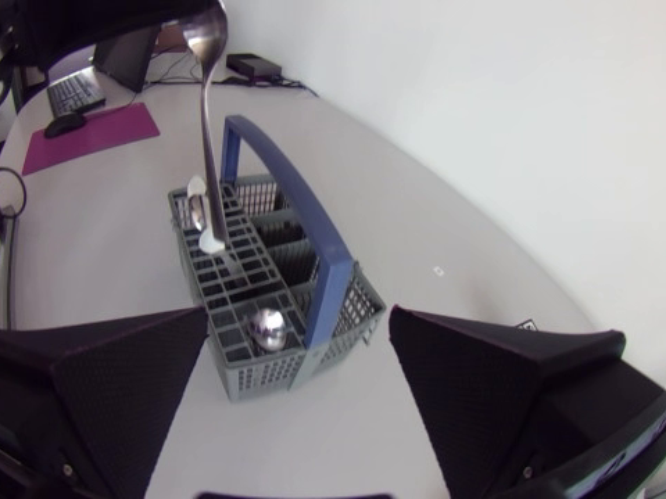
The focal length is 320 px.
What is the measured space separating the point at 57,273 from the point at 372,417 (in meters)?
0.451

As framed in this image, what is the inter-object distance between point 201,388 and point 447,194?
0.636m

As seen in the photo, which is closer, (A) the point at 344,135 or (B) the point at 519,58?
(B) the point at 519,58

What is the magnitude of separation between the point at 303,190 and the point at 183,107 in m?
0.734

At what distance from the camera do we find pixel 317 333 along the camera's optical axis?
220 mm

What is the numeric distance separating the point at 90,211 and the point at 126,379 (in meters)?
0.506

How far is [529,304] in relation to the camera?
0.506 meters

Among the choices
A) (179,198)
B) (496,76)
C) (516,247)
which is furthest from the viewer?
(516,247)

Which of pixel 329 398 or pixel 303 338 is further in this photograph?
pixel 329 398

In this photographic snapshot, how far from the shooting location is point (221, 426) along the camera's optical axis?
0.880 feet

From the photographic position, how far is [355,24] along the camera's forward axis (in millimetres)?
741

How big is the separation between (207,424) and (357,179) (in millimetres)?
527

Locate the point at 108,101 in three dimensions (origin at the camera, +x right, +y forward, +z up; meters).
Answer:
(-0.651, 0.680, 0.433)

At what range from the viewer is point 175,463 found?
22.6 centimetres

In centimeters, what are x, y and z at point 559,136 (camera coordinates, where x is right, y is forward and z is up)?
(46.6, 48.7, 21.7)

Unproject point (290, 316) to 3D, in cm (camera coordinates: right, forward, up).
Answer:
(-3.4, 25.0, -5.5)

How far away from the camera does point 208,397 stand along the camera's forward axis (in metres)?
0.286

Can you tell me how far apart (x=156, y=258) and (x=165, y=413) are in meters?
0.375

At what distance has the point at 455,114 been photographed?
2.151ft

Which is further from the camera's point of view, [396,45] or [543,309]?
[396,45]

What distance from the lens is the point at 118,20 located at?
0.070m

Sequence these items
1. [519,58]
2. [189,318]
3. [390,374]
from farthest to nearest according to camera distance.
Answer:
1. [519,58]
2. [390,374]
3. [189,318]

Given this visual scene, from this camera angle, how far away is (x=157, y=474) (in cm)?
21.1
